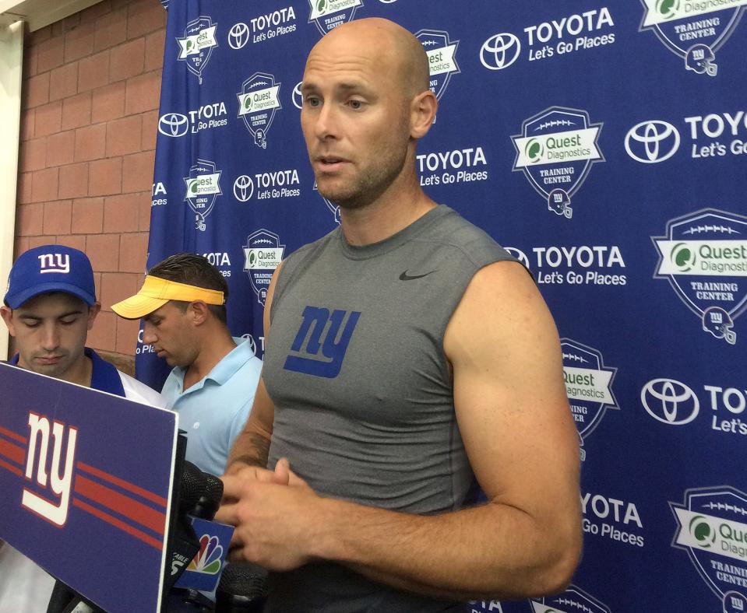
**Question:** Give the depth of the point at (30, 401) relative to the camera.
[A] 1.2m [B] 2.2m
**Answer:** [A]

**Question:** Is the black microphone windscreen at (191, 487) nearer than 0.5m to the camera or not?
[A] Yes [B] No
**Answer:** [B]

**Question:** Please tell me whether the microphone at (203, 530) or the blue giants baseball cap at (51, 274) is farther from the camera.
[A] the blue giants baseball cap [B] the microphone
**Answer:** [A]

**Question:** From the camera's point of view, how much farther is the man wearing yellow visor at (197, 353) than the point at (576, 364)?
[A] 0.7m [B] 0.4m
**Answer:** [A]

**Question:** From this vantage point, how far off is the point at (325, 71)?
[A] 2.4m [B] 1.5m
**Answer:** [B]

